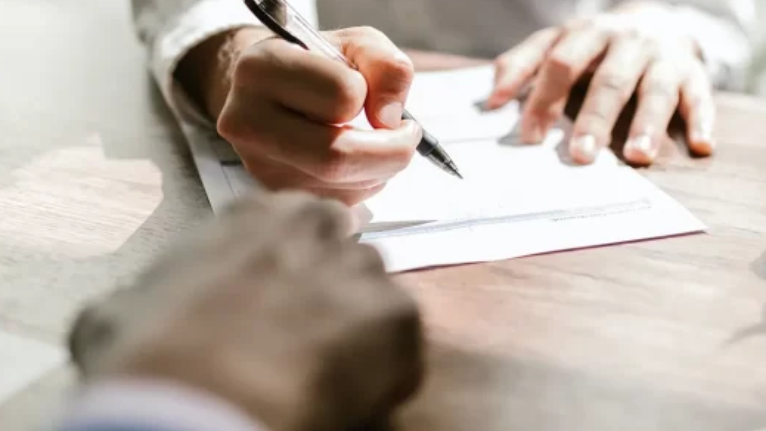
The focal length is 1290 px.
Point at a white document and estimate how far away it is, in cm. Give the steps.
Pixel: (490, 186)
Endpoints: (194, 155), (703, 226)
Apparent size = √((703 − 194)² + (226 − 155)²) = 514 px
Real size ≈ 25.5 cm
Depth = focal length × real size ÷ apparent size = 1290 × 25.5 ÷ 514 = 64.0 cm
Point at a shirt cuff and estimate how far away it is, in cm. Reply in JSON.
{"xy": [188, 40], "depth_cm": 76.8}
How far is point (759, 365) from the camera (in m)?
0.508
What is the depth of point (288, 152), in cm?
60.2
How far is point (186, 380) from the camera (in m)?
0.387
